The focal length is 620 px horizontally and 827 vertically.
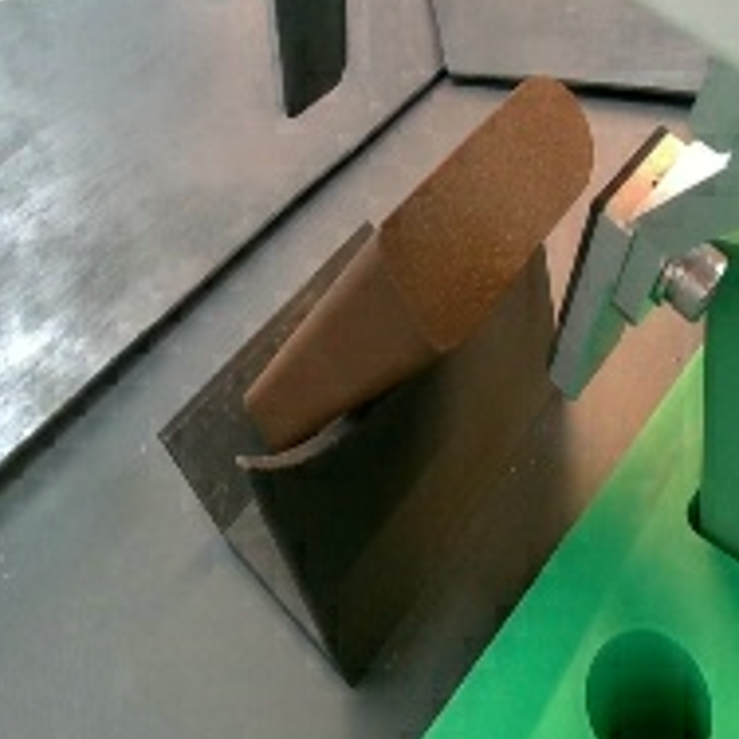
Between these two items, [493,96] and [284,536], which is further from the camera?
[493,96]

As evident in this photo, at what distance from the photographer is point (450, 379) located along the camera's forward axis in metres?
0.193

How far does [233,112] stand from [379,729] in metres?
0.327

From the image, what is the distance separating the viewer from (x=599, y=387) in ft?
0.764

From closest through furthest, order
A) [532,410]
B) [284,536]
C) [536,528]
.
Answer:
[284,536], [536,528], [532,410]

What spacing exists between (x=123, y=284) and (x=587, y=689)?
1.052 feet

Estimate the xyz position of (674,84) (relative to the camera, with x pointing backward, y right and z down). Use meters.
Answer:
(-0.330, 0.170, -0.119)

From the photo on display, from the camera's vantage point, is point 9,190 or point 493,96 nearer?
point 9,190

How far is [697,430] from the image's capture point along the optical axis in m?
0.146

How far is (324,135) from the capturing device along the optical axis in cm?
42.8

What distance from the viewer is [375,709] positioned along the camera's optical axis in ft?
0.621

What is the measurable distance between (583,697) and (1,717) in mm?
221

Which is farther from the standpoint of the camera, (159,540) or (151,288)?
(151,288)

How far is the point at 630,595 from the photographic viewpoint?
0.128m

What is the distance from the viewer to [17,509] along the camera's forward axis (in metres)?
0.319

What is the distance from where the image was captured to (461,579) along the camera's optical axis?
20.5 centimetres

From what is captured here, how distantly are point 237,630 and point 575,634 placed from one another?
135mm

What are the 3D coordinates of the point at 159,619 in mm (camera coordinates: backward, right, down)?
(-241, -80, 72)

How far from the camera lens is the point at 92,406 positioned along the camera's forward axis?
35.4 cm

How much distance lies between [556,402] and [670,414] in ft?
0.277

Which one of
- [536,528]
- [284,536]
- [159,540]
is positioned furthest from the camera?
[159,540]

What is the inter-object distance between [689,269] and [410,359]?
0.054m

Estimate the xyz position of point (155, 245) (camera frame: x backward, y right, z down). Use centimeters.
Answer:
(-37.8, -13.1, -5.7)
